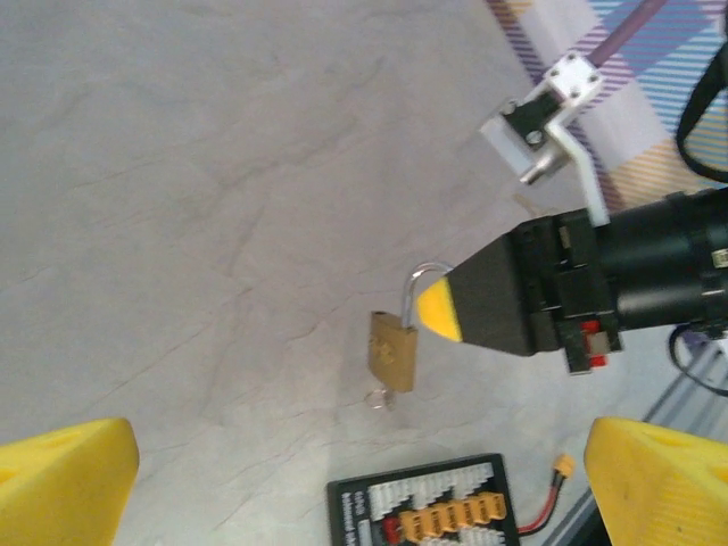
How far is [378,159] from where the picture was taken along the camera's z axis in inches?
16.19

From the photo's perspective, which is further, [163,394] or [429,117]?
[429,117]

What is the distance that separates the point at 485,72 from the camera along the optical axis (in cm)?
54.7

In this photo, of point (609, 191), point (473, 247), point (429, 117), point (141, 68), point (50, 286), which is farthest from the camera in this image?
point (609, 191)

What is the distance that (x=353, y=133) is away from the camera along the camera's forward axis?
1.337 feet

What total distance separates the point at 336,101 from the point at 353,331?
21.5 cm

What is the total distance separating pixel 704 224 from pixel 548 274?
62mm

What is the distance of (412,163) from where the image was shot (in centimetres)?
43.1

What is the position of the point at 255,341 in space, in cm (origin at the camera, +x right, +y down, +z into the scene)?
(-6.9, 4.5, 30.2)

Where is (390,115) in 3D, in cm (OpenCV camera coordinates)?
(3.3, -15.7, 43.9)

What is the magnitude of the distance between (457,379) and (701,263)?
22.1 cm

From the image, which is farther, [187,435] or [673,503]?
[187,435]

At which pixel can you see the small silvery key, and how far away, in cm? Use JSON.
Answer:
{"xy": [379, 398], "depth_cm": 33.1}

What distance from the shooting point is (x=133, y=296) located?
276 mm

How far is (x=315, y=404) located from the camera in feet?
1.006

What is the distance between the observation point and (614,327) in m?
0.179

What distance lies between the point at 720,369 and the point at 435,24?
0.567m

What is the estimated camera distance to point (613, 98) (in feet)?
1.952

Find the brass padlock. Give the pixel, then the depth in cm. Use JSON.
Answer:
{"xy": [393, 350], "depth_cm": 27.8}
